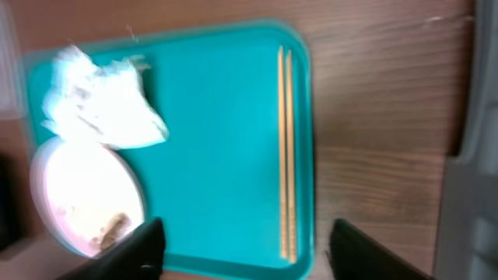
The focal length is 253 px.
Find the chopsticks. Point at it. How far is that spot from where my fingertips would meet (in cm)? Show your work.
Where the fingertips would meet: at (246, 231), depth ~ 9.5 cm
Chopsticks: at (287, 148), depth ~ 27.8 cm
Forward = object depth - fingertip depth = 27.8 - 9.5 = 18.3 cm
Right of the fingertips ~ 4.5 cm
Down from the fingertips ~ -2.5 cm
Straight-line distance = sqrt(forward**2 + right**2 + down**2) = sqrt(18.3**2 + 4.5**2 + (-2.5)**2) = 19.0 cm
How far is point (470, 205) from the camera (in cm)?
20.9
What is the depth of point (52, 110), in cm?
33.8
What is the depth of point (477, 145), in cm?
21.2
